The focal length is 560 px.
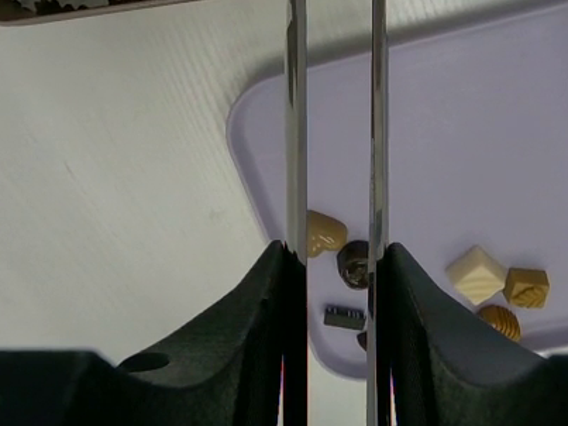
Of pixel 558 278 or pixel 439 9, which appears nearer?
pixel 439 9

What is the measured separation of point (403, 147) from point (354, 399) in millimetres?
209

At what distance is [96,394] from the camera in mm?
37

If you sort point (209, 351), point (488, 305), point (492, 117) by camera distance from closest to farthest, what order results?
point (209, 351), point (492, 117), point (488, 305)

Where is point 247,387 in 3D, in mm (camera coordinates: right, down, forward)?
(-4, 21, 69)

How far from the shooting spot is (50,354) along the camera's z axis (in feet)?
0.121

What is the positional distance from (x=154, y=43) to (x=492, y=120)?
0.177 metres

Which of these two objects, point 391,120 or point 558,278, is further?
point 558,278

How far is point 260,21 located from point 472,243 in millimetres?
175

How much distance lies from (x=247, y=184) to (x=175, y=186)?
48mm

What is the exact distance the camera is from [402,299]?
0.335ft

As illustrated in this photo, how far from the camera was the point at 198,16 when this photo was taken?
10.66 inches

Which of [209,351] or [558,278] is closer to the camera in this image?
[209,351]

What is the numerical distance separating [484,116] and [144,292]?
0.239m

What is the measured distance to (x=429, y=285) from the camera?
0.107m

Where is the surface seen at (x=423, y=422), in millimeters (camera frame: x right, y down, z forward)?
(17, 26, 68)

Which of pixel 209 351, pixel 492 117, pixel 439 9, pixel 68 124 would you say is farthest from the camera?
pixel 68 124

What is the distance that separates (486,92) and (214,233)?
0.579 ft

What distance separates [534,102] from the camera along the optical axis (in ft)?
0.884

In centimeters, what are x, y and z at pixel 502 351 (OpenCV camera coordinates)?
(3.0, 1.9, 7.4)

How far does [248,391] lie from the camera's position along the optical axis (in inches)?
2.77

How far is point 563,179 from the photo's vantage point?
291 millimetres

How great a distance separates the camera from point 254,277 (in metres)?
0.116
